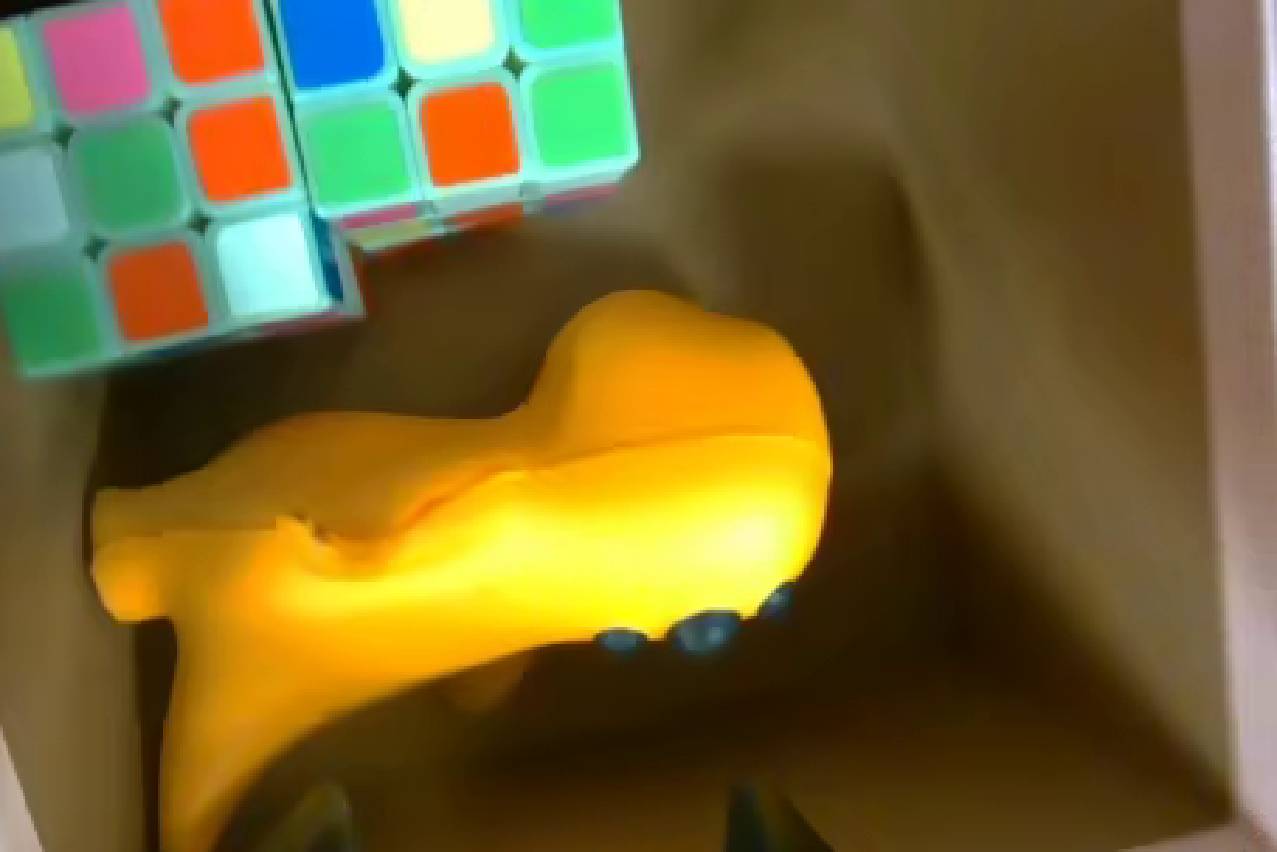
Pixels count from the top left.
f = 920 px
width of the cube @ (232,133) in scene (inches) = 0.7
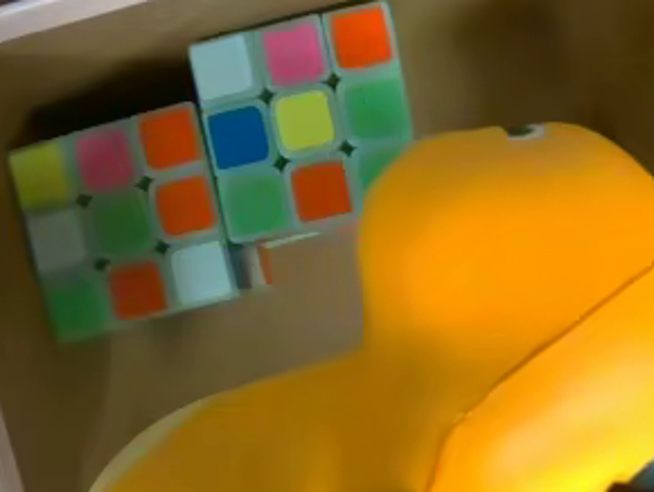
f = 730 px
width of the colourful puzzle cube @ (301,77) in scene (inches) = 2.2
